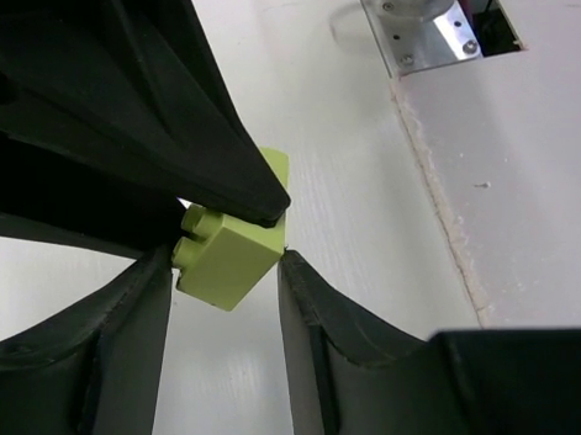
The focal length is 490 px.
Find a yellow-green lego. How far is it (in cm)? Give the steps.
Position in the image: (228, 252)
Endpoints: (174, 253), (272, 265)
Size in pixels = √((272 - 174)² + (265 - 253)²) = 99 px
True size ≈ 2.9 cm
Depth = focal length · true size / size in pixels = 490 · 2.9 / 99 = 14.4 cm
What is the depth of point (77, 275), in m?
0.40
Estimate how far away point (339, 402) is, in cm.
6.5
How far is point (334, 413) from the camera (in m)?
0.07
